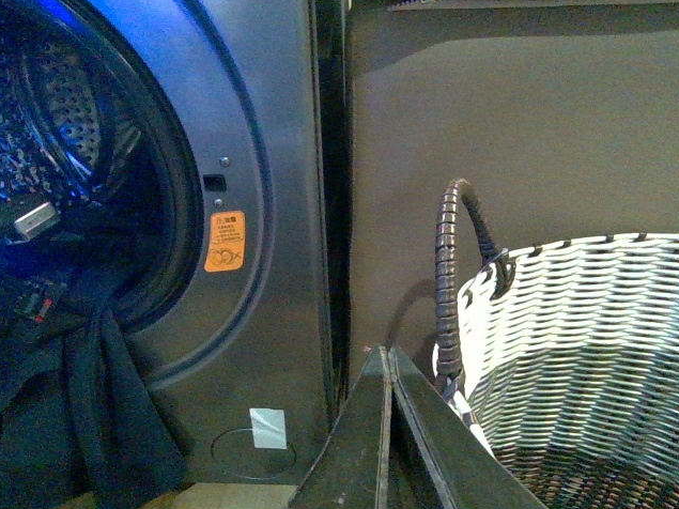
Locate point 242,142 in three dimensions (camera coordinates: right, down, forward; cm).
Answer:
(-7.8, -9.0, 34.2)

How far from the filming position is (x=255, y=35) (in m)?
0.299

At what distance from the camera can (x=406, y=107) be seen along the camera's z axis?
1.109 ft

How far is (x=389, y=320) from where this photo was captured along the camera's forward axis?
451 millimetres

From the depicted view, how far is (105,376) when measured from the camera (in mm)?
472

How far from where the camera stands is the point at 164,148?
1.155ft

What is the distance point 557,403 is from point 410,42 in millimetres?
398

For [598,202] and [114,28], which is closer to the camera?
[114,28]

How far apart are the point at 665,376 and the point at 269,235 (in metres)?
0.420

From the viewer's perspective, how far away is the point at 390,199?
379 millimetres

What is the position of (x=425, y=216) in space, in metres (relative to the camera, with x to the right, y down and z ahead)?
(0.077, -0.034, 0.384)

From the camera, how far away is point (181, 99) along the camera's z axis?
1.072 ft

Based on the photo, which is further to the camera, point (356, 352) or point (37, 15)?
point (356, 352)

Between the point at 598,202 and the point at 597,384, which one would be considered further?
the point at 597,384

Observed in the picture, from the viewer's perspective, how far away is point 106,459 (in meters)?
0.500

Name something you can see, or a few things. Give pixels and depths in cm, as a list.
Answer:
- basket (575, 352): 42.7 cm

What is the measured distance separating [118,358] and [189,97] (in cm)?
30.0

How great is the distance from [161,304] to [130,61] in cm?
23.3
